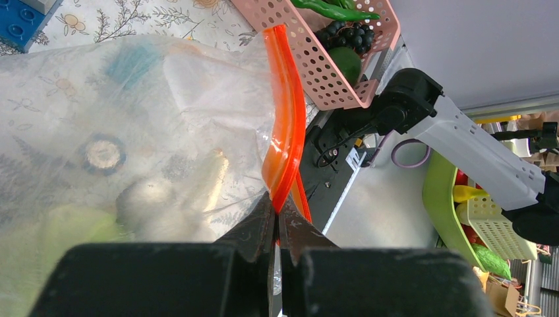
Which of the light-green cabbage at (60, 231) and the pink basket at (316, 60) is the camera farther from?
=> The pink basket is deeper.
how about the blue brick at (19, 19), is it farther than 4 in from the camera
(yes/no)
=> yes
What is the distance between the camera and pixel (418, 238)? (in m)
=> Depth: 0.673 m.
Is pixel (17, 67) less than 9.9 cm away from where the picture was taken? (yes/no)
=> no
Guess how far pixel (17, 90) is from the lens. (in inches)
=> I'd estimate 9.2 in.
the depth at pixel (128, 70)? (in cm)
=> About 28.7 cm.
